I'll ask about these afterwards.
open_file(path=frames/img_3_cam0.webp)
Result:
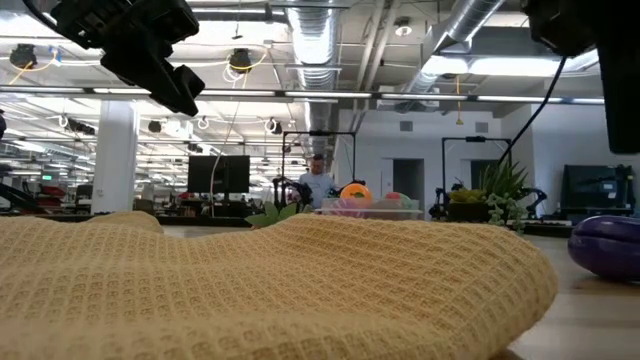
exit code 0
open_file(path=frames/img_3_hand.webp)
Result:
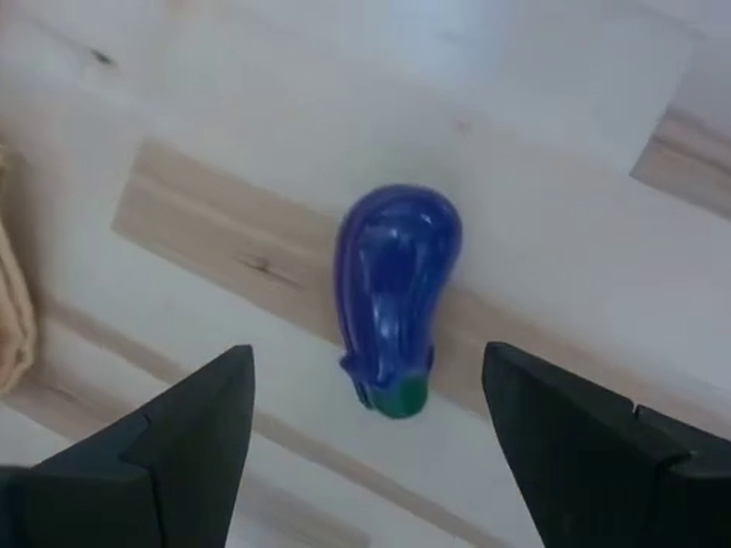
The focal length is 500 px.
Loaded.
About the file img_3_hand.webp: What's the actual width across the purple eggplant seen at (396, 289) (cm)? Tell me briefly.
Somewhere near 3.0 centimeters.
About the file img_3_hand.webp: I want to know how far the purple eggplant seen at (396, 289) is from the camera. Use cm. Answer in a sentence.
It's about 14.1 centimeters away.
